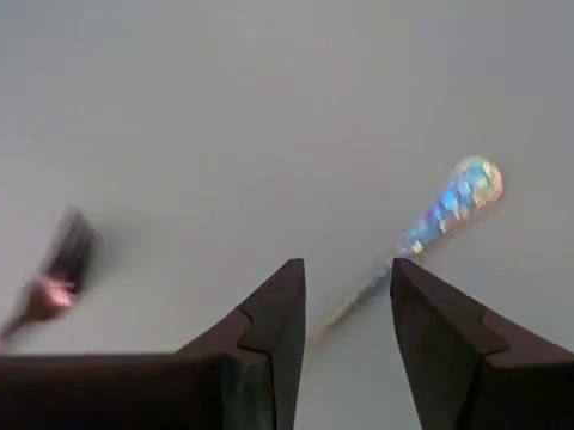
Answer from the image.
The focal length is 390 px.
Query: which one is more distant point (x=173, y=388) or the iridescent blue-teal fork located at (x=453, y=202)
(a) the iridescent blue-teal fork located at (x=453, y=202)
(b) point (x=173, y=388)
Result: a
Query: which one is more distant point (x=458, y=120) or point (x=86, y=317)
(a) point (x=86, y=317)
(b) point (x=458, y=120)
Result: a
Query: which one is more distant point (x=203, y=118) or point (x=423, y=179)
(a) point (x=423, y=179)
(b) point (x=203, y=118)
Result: b
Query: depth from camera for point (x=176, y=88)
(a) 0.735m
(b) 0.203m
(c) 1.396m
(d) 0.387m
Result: b
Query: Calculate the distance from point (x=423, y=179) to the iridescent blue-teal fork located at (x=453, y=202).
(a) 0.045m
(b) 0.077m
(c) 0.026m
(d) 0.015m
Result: d
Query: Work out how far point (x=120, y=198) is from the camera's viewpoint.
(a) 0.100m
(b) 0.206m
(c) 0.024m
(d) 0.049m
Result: b
